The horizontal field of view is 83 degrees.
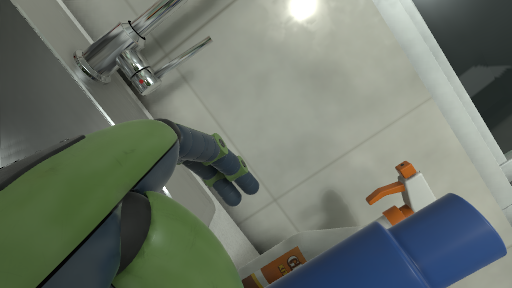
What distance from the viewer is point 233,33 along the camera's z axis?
17.80 inches

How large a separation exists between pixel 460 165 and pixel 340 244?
1.161 feet

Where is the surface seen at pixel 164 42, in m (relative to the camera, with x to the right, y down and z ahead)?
(-0.145, -0.161, 0.460)

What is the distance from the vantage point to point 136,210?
0.076 metres

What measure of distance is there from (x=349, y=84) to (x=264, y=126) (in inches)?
5.91

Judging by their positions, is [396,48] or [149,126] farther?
[396,48]

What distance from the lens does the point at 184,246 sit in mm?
78

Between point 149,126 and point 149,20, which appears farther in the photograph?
point 149,20

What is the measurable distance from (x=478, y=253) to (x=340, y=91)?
0.305 metres

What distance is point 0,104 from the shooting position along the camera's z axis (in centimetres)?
35.1

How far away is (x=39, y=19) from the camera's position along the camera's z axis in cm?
35.5

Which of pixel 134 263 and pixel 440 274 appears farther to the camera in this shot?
pixel 440 274

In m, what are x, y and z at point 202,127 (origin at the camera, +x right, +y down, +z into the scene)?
(-0.089, -0.027, 0.484)

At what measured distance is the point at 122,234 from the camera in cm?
7.1

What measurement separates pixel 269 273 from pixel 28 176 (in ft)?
1.120

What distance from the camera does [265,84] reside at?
465 millimetres

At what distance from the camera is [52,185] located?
6.2 centimetres

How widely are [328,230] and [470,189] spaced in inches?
11.33

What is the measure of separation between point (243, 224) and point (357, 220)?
0.651 ft

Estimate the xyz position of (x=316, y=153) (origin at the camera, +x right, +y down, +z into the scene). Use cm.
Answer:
(10.1, 1.6, 48.3)

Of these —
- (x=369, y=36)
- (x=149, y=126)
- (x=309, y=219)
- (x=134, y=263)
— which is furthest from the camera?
(x=309, y=219)

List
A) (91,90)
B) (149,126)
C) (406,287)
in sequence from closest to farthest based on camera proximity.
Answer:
(149,126) → (406,287) → (91,90)

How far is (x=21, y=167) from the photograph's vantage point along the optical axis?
66mm
